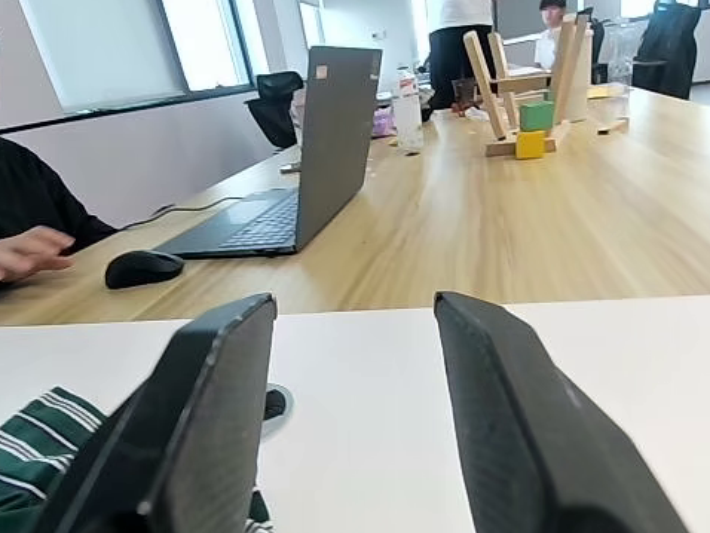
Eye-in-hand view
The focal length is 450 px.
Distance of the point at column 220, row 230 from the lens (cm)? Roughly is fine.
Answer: 73 cm
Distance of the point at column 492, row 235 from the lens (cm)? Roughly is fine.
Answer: 52 cm
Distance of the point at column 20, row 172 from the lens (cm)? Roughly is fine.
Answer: 87 cm
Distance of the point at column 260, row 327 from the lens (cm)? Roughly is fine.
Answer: 9 cm
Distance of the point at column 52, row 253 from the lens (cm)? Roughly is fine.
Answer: 63 cm
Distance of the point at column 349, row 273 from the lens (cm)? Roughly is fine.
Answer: 48 cm
